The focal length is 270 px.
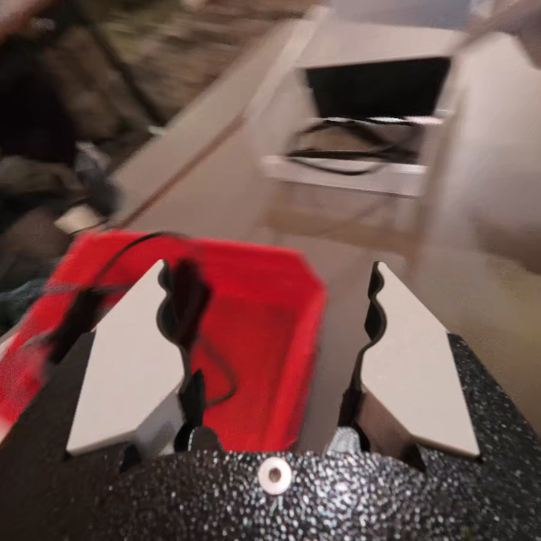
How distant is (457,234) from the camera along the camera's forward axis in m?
0.297

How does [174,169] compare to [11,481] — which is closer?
[11,481]

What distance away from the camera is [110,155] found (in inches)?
87.88

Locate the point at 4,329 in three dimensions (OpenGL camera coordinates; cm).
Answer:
(-49.7, -11.2, -50.9)

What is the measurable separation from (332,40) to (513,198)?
14.32 inches

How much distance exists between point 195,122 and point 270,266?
479 mm

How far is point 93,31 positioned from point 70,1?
0.340 meters

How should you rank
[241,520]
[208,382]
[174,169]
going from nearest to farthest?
1. [241,520]
2. [208,382]
3. [174,169]

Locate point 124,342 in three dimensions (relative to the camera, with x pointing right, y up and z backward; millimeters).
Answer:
(-43, -22, -81)

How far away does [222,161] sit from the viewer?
1.638 feet

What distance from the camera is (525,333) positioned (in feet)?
0.767

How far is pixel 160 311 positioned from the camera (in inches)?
3.72

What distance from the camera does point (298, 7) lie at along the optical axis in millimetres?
2404

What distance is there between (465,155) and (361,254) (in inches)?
7.11

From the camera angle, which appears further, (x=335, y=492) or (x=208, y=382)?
(x=208, y=382)

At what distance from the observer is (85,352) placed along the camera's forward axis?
78 mm

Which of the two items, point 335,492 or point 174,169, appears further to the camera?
point 174,169

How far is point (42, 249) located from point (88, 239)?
10.89 inches

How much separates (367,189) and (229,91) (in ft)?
1.422

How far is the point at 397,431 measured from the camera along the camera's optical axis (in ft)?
0.197

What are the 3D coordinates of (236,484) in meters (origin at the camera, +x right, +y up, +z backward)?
(-0.006, -0.038, -0.046)

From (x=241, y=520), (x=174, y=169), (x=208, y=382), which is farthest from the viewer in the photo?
(x=174, y=169)

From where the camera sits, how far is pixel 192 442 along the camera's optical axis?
2.17 inches
